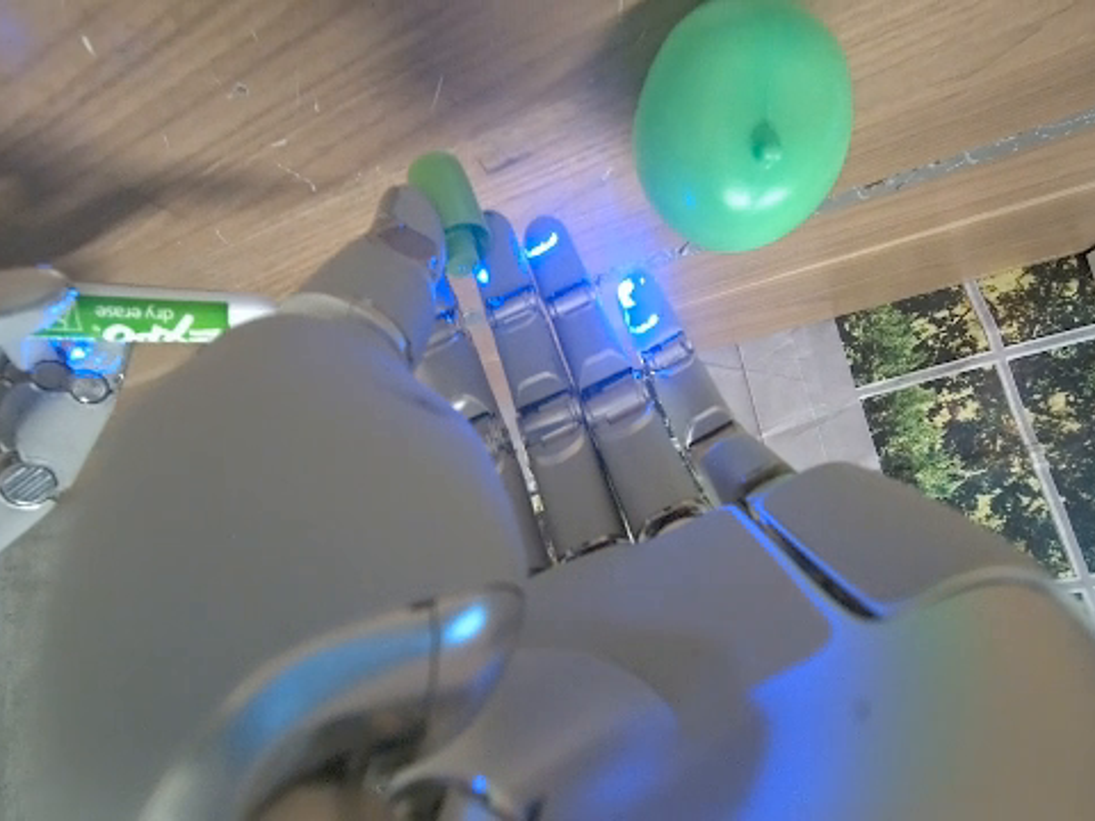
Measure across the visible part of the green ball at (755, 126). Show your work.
Actual size ≈ 6.6 cm
Edges: (635, 126), (852, 126)
Apparent size = 852 - 635 = 217 px
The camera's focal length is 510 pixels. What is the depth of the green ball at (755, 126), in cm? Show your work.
Distance = focal length × actual size / apparent size = 510 × 6.6 / 217 = 15.5 cm
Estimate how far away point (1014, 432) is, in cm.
47.6
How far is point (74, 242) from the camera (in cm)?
22.2
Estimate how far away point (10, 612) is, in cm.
72.6
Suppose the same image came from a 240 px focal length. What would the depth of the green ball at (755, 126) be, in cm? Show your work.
Distance = focal length × actual size / apparent size = 240 × 6.6 / 217 = 7.3 cm
